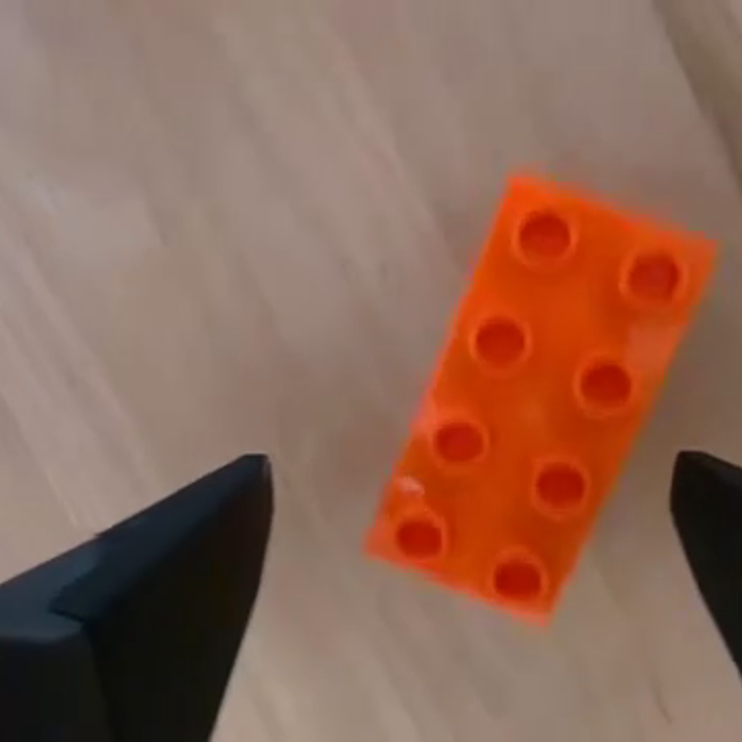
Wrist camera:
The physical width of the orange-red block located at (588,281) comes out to 0.03 metres.
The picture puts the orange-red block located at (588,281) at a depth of 0.09 metres.
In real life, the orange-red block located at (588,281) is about 0.06 metres long.
